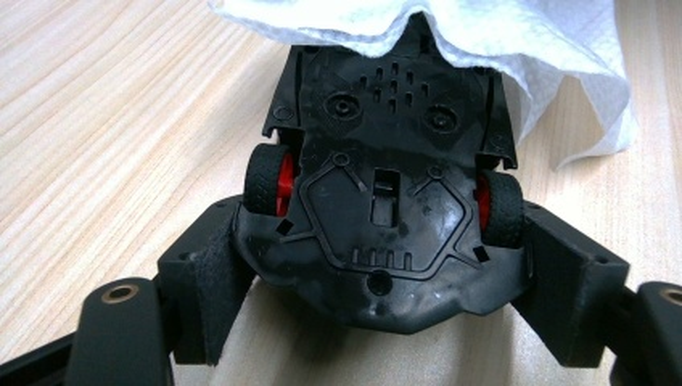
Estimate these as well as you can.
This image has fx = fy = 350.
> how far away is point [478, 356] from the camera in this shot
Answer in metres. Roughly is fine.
0.09
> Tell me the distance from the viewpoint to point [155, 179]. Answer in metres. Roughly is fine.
0.13
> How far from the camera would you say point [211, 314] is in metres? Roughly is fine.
0.07
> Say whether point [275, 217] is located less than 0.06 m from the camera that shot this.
No
